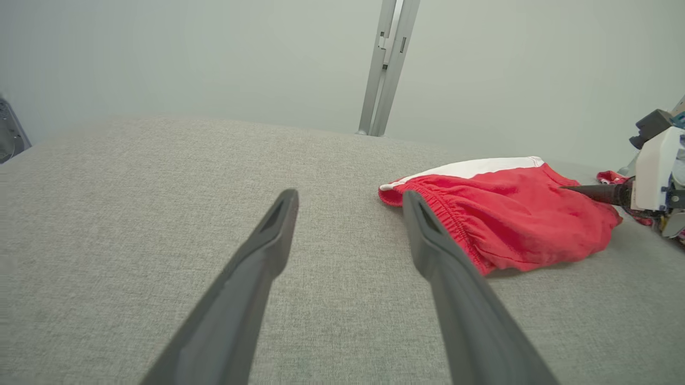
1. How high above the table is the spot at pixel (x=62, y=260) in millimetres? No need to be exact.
0 millimetres
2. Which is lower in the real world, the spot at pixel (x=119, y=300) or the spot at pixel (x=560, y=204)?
the spot at pixel (x=119, y=300)
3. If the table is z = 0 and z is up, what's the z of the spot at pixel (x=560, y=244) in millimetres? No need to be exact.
34 millimetres
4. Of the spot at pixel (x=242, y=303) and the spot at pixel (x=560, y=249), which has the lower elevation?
the spot at pixel (x=560, y=249)
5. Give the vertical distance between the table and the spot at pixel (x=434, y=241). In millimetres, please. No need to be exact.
132 millimetres
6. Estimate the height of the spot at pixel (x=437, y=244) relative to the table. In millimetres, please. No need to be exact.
132 millimetres
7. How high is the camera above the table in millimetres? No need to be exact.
192 millimetres
